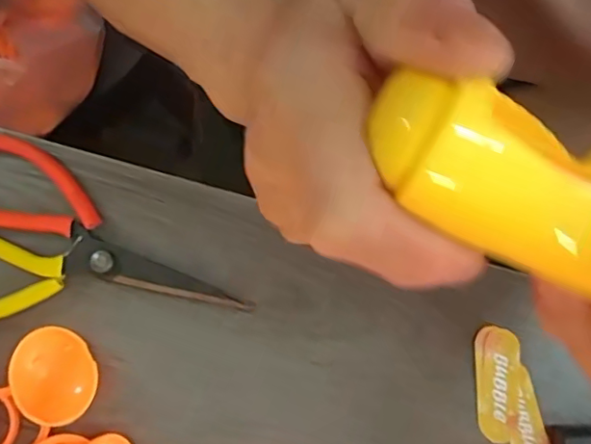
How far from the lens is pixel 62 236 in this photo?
0.925ft

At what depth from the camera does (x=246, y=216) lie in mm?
287

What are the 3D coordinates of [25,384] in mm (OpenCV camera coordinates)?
(-121, 73, 265)

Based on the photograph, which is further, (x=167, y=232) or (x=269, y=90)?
(x=167, y=232)

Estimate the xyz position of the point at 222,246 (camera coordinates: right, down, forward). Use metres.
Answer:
(-0.036, 0.012, 0.282)

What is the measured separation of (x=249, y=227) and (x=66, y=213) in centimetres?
8.9

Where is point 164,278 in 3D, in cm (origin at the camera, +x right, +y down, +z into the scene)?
(-6.3, 2.7, 27.7)

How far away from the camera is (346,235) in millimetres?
110

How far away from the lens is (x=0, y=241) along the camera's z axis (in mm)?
278

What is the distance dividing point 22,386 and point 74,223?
77 millimetres

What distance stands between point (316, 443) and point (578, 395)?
5.03 inches

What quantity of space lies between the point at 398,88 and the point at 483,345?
0.187 m

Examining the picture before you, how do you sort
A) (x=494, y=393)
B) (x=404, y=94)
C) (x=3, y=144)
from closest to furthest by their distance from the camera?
(x=404, y=94), (x=494, y=393), (x=3, y=144)

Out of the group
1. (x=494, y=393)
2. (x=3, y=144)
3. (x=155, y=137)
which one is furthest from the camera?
(x=155, y=137)

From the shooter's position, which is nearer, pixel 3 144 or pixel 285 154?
pixel 285 154

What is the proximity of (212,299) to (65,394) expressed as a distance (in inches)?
3.04

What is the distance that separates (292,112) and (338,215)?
1.03 inches

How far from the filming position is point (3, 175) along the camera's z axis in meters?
0.292

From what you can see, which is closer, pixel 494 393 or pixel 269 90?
pixel 269 90

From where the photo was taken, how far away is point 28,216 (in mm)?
282

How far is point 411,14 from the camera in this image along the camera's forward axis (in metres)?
0.110

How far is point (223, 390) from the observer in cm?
27.3

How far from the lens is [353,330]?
0.271 meters
